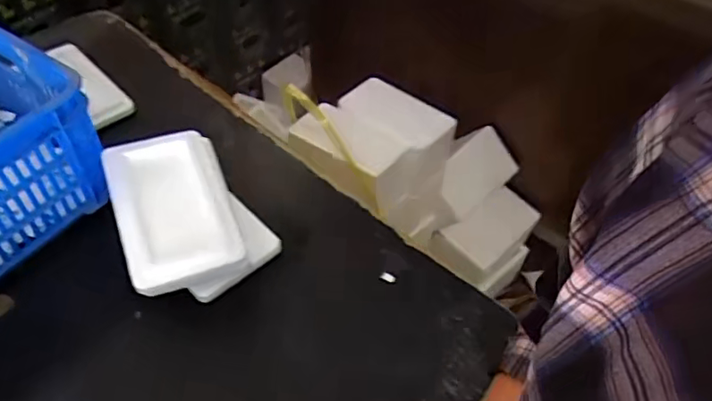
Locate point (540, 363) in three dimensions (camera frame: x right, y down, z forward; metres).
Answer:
(0.097, 0.086, 0.298)

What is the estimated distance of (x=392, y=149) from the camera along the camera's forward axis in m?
1.082

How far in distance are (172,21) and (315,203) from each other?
3.077 ft

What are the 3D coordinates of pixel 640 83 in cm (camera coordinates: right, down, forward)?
(68.4, -28.0, 136.5)

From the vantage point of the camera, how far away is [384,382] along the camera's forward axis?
2.077ft

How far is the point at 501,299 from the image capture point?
1596 millimetres

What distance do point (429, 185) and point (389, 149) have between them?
0.574 ft

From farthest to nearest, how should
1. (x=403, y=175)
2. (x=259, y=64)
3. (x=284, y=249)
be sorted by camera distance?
1. (x=259, y=64)
2. (x=403, y=175)
3. (x=284, y=249)

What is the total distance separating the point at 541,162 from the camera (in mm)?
1445

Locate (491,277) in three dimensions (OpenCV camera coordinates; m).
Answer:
(0.345, 0.197, 1.445)

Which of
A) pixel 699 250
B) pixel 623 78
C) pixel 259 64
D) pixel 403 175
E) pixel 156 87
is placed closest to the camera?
pixel 699 250

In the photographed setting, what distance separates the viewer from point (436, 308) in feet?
2.297

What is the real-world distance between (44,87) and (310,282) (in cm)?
42.5

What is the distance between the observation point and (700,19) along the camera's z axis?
4.013 ft

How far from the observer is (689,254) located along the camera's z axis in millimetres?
214

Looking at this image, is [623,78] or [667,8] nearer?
[667,8]

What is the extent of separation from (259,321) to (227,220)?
0.410ft

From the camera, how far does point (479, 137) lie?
1411mm

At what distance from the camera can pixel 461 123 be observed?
137.6 cm

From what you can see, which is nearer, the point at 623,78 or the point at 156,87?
the point at 156,87

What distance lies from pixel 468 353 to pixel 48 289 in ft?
1.815

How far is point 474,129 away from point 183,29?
0.807 metres

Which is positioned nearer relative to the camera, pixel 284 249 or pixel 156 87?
pixel 284 249
